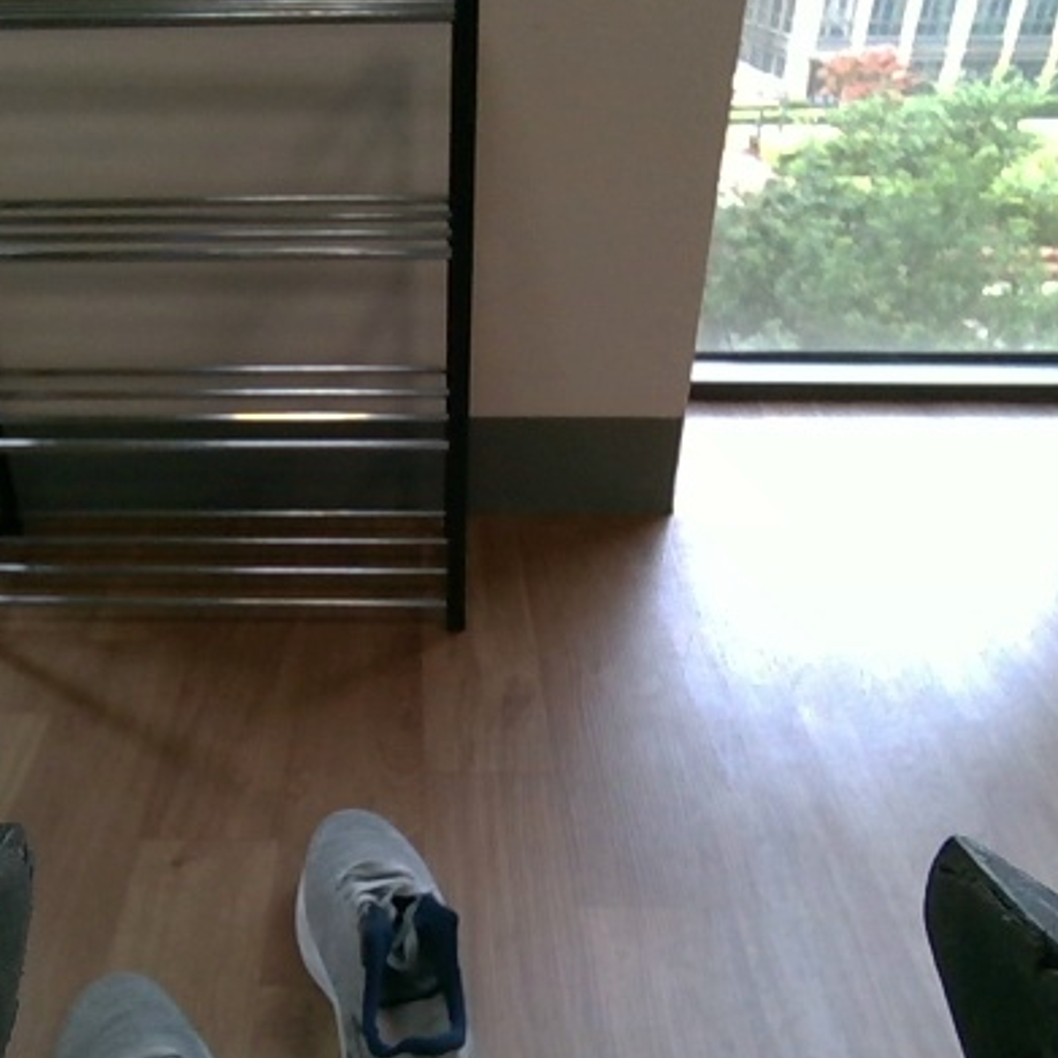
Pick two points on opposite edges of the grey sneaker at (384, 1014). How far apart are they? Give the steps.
Actual size ~ 7.3 cm
Endpoints: (339, 1022), (464, 1001)
Size in the image = sqrt((464 - 339)**2 + (1022 - 1001)**2) = 127 px
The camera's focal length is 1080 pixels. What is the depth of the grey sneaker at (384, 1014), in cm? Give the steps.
Depth = focal length * actual size / size in the image = 1080 * 7.3 / 127 = 62.1 cm
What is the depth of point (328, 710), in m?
0.95
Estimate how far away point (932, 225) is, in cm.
159.1
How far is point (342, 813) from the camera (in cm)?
76.4
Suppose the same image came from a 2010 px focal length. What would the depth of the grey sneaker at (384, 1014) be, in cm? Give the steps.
Depth = focal length * actual size / size in the image = 2010 * 7.3 / 127 = 115.5 cm
